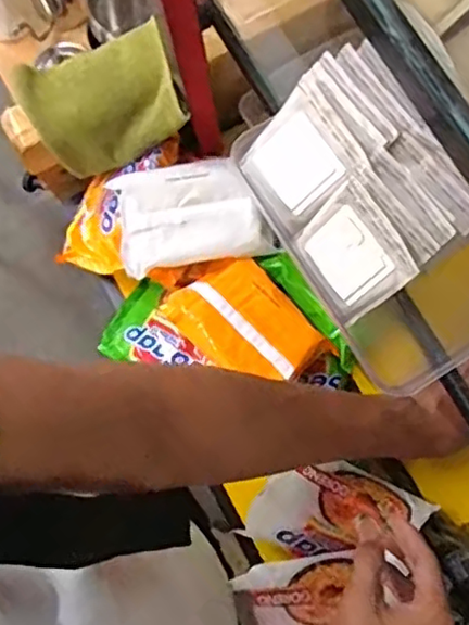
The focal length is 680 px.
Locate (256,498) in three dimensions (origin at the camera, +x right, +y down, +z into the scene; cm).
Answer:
(2.0, 16.2, 59.9)

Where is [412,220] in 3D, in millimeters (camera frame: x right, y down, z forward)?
(110, -57, 414)

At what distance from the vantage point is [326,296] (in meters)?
0.466

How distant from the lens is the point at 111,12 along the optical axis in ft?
2.764

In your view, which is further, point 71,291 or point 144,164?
point 71,291

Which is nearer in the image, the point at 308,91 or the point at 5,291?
the point at 308,91

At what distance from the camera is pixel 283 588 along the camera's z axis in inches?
22.93

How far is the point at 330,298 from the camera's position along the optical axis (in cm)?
46.2

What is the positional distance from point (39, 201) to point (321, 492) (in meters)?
1.289

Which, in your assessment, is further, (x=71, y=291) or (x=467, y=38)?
(x=71, y=291)

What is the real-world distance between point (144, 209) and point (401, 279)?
30.2 centimetres

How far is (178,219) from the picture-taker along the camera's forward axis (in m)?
0.637

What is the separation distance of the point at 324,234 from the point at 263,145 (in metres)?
0.078

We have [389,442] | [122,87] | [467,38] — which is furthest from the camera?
[122,87]

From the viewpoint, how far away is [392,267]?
41.7cm

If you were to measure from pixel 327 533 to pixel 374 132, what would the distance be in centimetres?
35.1

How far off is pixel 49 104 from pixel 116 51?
0.263ft

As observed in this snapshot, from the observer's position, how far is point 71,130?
2.179ft

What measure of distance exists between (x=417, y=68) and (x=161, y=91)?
40.2cm

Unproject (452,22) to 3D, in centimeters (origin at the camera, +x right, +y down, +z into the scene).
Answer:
(15.7, -21.0, 47.6)

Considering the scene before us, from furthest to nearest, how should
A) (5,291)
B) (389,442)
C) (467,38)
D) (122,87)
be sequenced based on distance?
(5,291), (122,87), (389,442), (467,38)

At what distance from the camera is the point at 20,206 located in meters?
1.682

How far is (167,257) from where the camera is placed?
638mm
